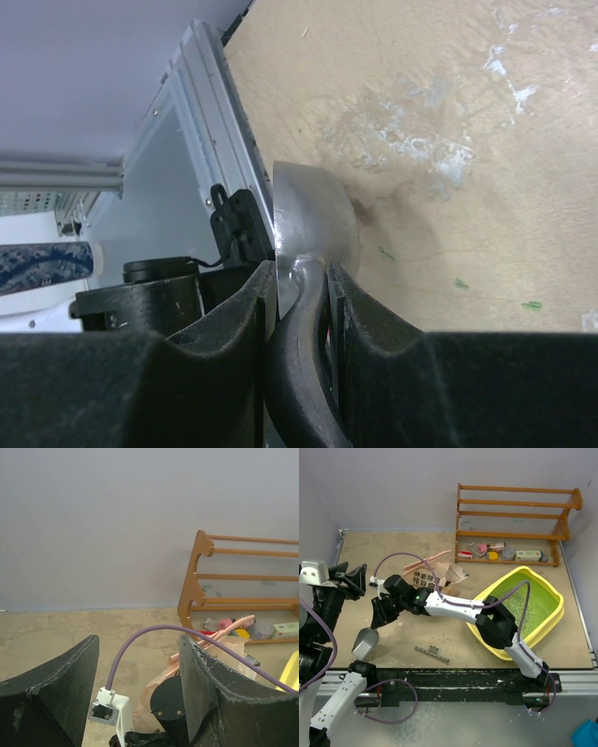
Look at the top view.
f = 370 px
Operator: How far does the spot at <126, 93> lie from the point of view of this shot (cm)?
Robot: approx. 44.9 cm
Operator: How far away does the scoop located at <313, 219> sit from the point where this was shot (cm)?
Robot: approx. 15.9 cm
Operator: Of the spot at <130, 188> and the spot at <322, 378>, is the latter farther from the camera?
Robot: nope
Operator: What's the camera depth reading for the spot at <207, 146> (cm)?
Robot: approx. 40.1 cm
Operator: I wonder if the spot at <390, 60> is further away from the camera than the spot at <537, 325>.
Robot: yep
Operator: Is the gap between the camera and the spot at <392, 45> smaller than 52 cm?
Robot: yep
Operator: Work out how far the spot at <537, 325> is from the scoop located at <313, 219>. [cm]
Robot: approx. 13.7 cm
Operator: I'd like to know the distance between the spot at <390, 60> and the spot at <207, 146>. [cm]
Robot: approx. 23.0 cm
